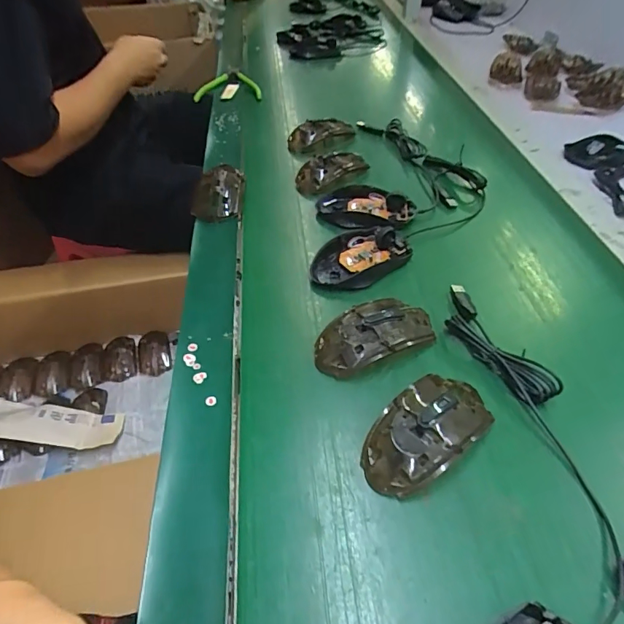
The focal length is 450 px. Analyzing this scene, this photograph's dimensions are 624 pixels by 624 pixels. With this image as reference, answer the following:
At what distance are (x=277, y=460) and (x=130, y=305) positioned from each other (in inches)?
25.16

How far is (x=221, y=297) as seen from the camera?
436 millimetres

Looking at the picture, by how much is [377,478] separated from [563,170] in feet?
1.741

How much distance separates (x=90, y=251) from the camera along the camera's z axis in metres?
1.002

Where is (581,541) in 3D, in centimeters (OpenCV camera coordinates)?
(16.9, 14.5, 28.3)

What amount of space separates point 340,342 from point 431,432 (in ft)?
0.341

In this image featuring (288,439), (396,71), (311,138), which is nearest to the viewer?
(288,439)

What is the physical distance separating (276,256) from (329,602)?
0.348 m

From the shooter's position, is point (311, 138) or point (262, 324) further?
point (311, 138)

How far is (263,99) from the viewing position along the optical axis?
800mm

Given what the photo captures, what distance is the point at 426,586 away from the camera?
10.38 inches

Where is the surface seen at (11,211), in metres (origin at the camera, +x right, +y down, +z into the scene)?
(-0.863, -0.290, 1.292)

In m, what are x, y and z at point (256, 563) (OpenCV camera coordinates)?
(-0.034, 0.153, 0.274)

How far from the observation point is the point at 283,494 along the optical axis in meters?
0.308

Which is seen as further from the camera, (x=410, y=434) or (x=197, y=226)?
(x=197, y=226)

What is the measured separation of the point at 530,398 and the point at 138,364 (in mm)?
720

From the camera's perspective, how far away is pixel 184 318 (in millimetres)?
420

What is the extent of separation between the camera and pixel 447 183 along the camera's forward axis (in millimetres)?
595

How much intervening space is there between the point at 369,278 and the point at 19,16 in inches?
24.59

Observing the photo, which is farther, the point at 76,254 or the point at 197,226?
the point at 76,254

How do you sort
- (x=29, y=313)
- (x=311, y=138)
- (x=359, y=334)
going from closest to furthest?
(x=359, y=334) → (x=311, y=138) → (x=29, y=313)

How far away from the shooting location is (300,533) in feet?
0.943

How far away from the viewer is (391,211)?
51.8cm
